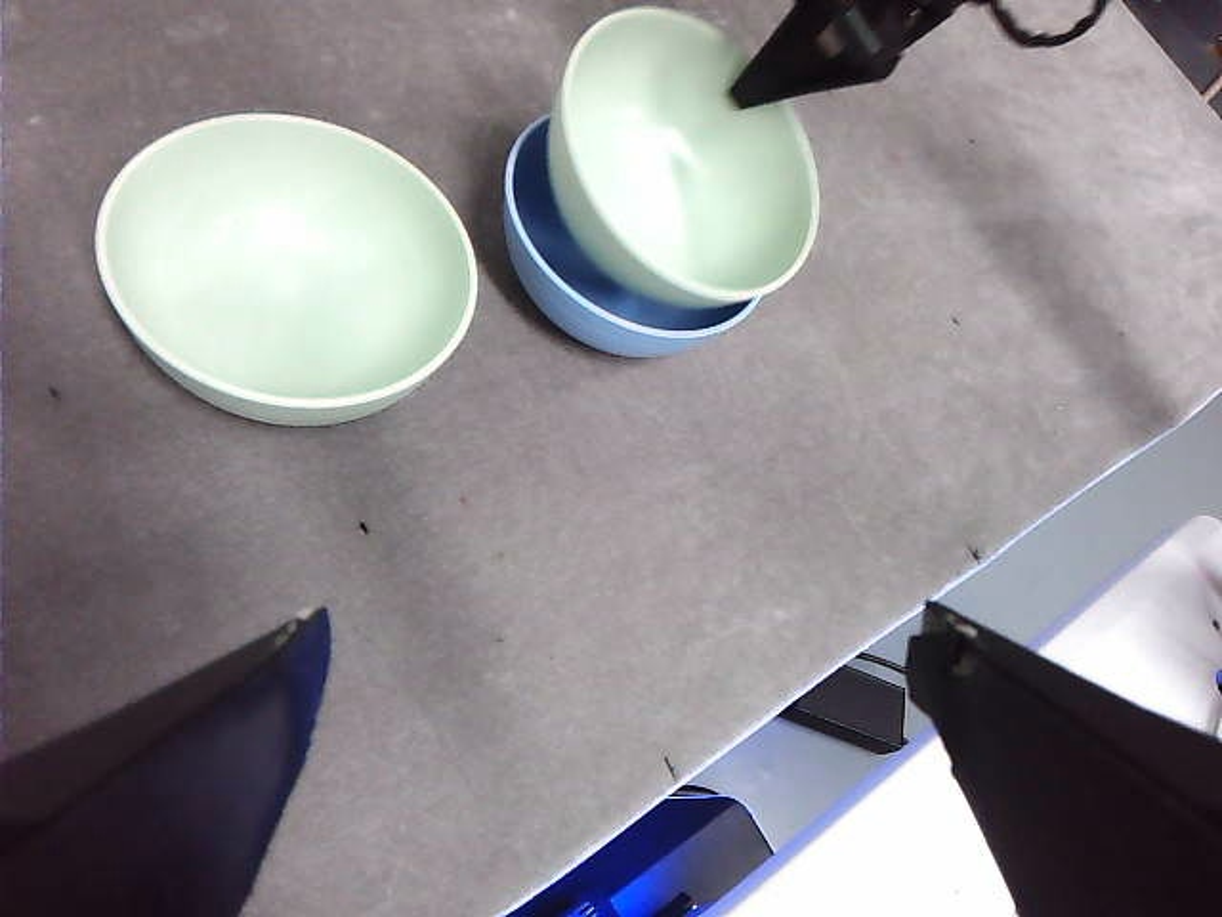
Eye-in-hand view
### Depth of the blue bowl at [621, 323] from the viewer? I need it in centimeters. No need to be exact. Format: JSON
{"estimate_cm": 38}

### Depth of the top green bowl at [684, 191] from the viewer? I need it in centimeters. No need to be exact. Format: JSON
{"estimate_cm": 46}

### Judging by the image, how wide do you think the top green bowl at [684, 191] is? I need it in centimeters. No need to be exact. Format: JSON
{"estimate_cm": 14}

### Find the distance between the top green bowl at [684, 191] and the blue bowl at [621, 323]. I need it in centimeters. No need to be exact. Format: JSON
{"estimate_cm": 12}

